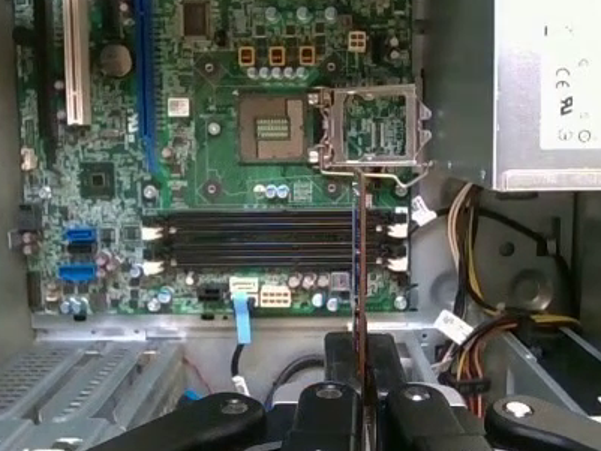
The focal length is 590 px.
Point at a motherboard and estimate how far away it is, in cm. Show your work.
Pixel: (212, 95)
Edge pixels: (21, 119), (417, 119)
Size in the image = 417 - 21 = 396 px
True size ≈ 24.4 cm
Depth = focal length × true size / size in the image = 590 × 24.4 / 396 = 36.4 cm
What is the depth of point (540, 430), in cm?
9.9
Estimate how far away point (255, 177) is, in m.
0.372
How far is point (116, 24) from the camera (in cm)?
36.0
